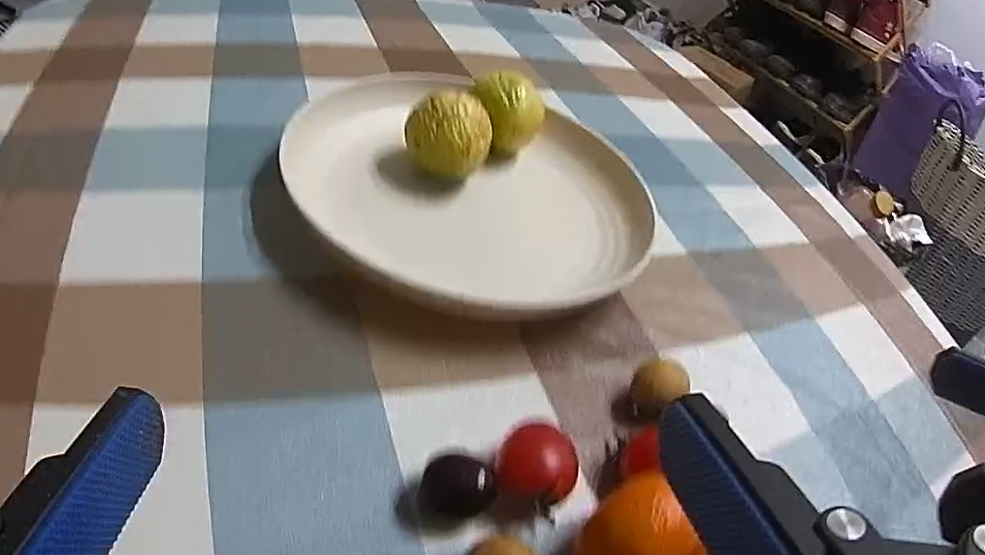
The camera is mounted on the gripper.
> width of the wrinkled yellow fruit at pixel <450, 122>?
Roughly 53mm.
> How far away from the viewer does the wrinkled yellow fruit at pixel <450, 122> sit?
Roughly 353mm.
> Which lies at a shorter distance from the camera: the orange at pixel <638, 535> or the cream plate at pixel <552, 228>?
The orange.
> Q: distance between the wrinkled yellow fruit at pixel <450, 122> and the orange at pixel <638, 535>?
Roughly 251mm.
